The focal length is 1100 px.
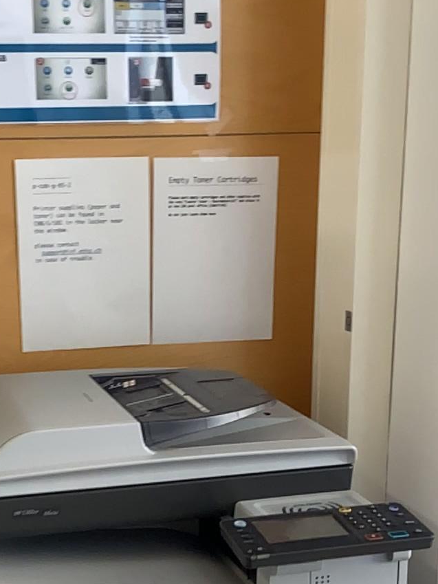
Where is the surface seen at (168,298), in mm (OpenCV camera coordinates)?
(-82, 10, 1786)

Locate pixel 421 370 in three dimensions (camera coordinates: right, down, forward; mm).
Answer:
(279, 110, 1546)

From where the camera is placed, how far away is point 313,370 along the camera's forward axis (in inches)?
69.6

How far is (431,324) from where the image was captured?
1525 millimetres

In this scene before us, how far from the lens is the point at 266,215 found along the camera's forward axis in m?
1.82

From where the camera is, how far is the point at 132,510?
137 cm

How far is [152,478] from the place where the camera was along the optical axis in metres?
1.31

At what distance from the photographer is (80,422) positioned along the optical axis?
1364 millimetres

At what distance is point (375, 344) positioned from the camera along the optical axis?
1632 mm

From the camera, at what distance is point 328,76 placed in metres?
1.72

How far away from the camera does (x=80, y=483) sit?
1.28 m
